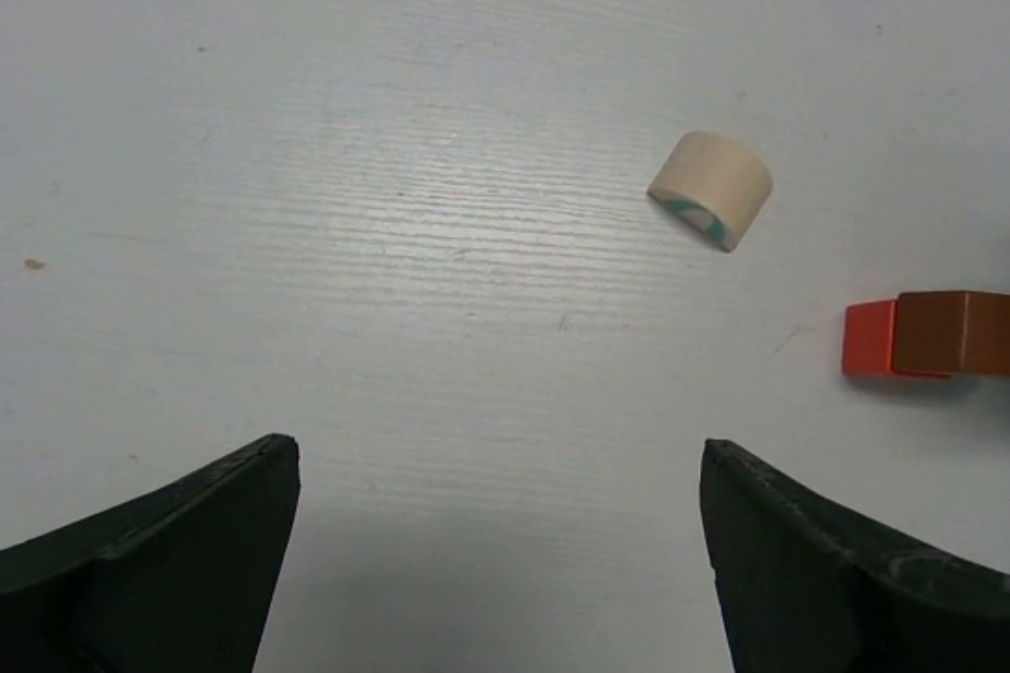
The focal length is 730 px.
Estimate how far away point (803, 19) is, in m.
0.30
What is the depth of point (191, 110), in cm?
27.3
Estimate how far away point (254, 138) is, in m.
0.28
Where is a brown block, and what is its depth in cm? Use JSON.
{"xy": [953, 332], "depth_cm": 25.9}
